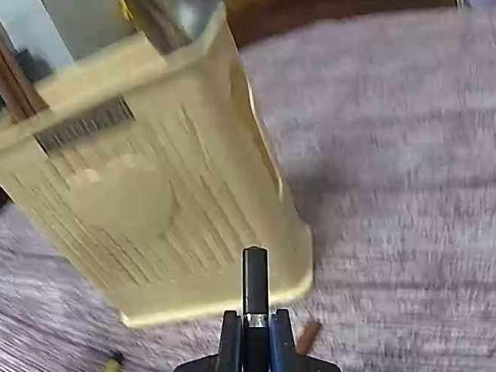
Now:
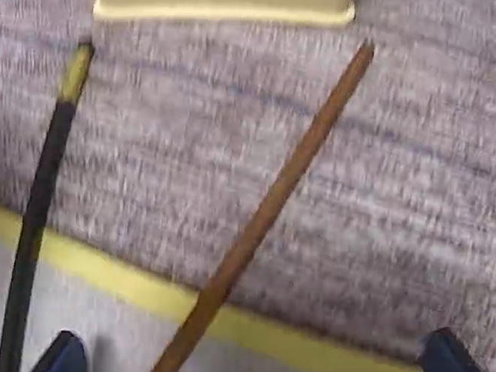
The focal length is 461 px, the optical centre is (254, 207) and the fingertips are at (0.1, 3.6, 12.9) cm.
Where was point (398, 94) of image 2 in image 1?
[338, 364]
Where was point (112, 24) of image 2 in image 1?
[135, 331]
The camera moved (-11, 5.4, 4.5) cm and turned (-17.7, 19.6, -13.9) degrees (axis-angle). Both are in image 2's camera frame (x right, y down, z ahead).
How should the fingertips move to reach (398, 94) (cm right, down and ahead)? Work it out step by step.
Match in image 1: (338, 364)
Lens distortion: noticeable, but triangulation still works here
With the camera's turn undone = (338, 364) rotated by (17.7, -19.6, 13.9) degrees = (157, 212)
Disparity in x = 157 - 398 = -241 px
Pixels from centre = 157 - 254 = -97 px
Depth = (focal length * move right - pixels from centre * move ahead) / disparity = (461 * (-11) - (-97) * 4.5) / (-241) = (-5071 - (-436.5)) / (-241) = -4634.5 / (-241) = 19.2 cm
Right of the camera: about 6.3 cm
Down from the camera: about -5.0 cm
From the fingertips = (right, down, depth) - fingertips = (6.3, -5.0, 19.2) - (0.1, 3.6, 12.9) = (6.2, -8.6, 6.3) cm
Between the fingers? no
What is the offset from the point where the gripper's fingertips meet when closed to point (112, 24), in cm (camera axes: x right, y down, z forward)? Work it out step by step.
Match in image 1: (135, 331)
Lens distortion: noticeable, but triangulation still works here
With the camera's turn undone = (135, 331) rotated by (17.7, -19.6, 13.9) degrees = (-65, 136)
Disparity in x = -65 - 112 = -177 px
Pixels from centre = -65 - 254 = -319 px
Depth = (focal length * move right - pixels from centre * move ahead) / disparity = (461 * (-11) - (-319) * 4.5) / (-177) = (-5071 - (-1435.5)) / (-177) = -3635.5 / (-177) = 20.5 cm
Right of the camera: about -6.9 cm
Down from the camera: about -8.9 cm
From the fingertips = (right, down, depth) - fingertips = (-6.9, -8.9, 20.5) - (0.1, 3.6, 12.9) = (-7.0, -12.5, 7.6) cm
Between the fingers? no
